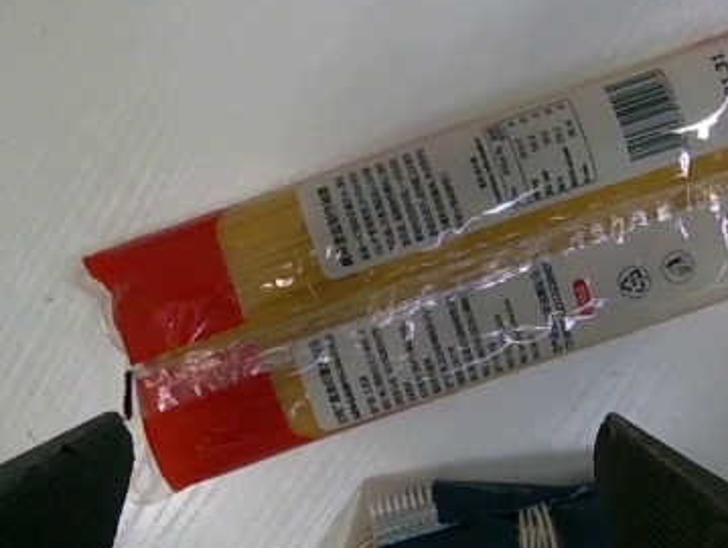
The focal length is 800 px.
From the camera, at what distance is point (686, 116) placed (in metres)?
0.255

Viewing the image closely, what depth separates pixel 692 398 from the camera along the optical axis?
28.2 centimetres

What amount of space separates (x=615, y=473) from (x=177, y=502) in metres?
0.193

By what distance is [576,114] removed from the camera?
256mm

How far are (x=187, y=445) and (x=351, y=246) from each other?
8.5 centimetres

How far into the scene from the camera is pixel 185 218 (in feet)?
0.914

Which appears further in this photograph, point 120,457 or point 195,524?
point 195,524

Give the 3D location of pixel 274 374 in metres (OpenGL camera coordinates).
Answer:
(-0.029, -0.033, -0.258)

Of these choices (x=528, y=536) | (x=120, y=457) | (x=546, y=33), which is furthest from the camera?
(x=546, y=33)

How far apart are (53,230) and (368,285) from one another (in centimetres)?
11.2

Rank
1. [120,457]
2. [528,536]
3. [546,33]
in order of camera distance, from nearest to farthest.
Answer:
[120,457] < [528,536] < [546,33]

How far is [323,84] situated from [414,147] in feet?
0.135

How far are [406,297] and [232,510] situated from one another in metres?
0.103

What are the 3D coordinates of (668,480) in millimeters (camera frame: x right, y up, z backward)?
(42, -29, -108)

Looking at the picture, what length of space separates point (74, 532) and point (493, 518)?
0.536ft

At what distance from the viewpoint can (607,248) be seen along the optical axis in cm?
25.6

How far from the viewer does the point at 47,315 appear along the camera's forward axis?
28.1 centimetres

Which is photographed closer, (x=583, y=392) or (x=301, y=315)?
(x=301, y=315)

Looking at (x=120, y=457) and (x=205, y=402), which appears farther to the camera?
(x=205, y=402)

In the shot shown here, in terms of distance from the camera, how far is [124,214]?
0.279 m

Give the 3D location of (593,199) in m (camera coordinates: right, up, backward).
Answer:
(0.073, 0.023, -0.254)

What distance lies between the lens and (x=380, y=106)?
277 millimetres

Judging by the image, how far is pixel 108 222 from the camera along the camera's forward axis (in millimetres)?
279
